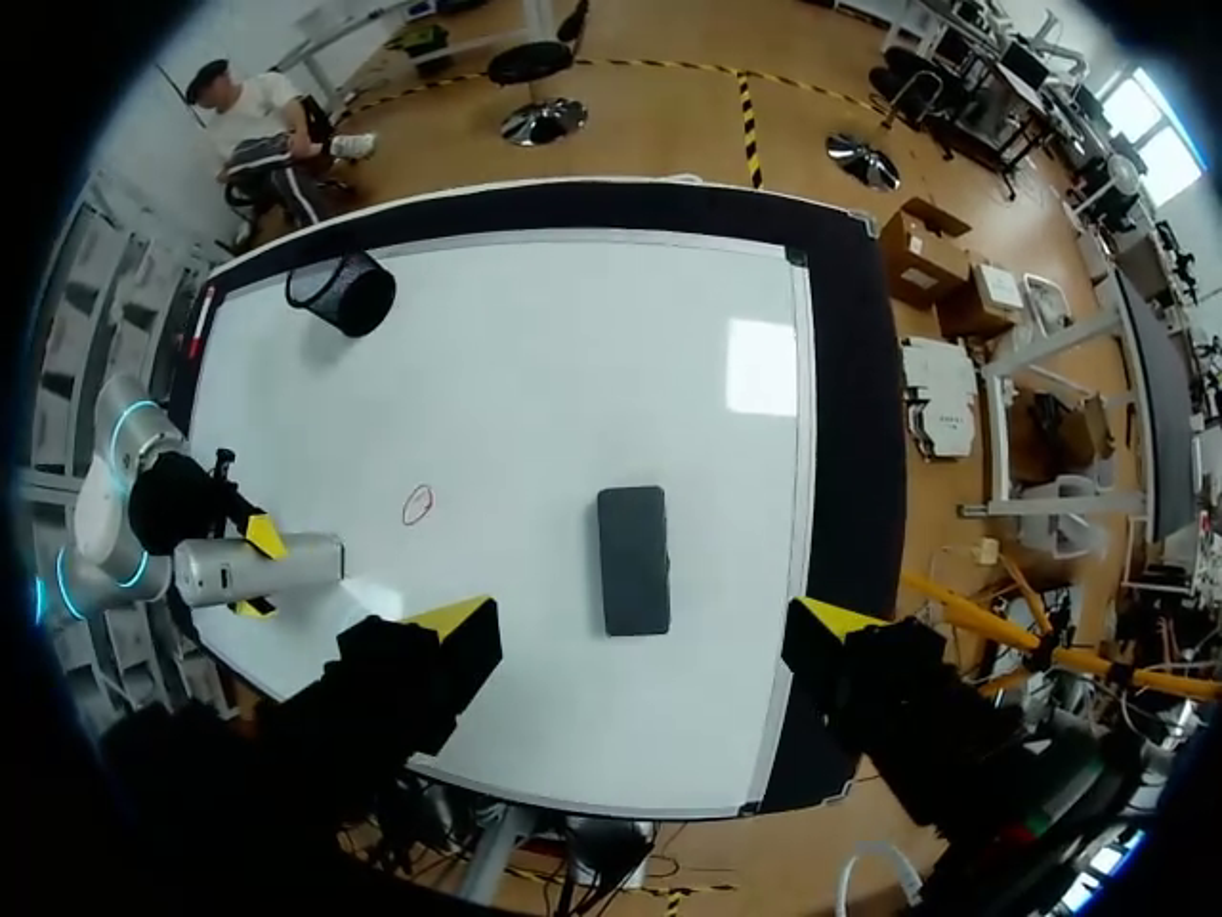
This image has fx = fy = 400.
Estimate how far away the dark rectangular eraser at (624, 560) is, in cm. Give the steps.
True size ≈ 4.7 cm
Endpoints: (602, 562), (666, 559)
Size in the image = √((666 − 602)² + (562 − 559)²) = 64 px
Depth = focal length × true size / size in the image = 400 × 4.7 / 64 = 29.4 cm
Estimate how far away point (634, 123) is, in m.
1.260
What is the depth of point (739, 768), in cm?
29.6
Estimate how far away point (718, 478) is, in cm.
32.4
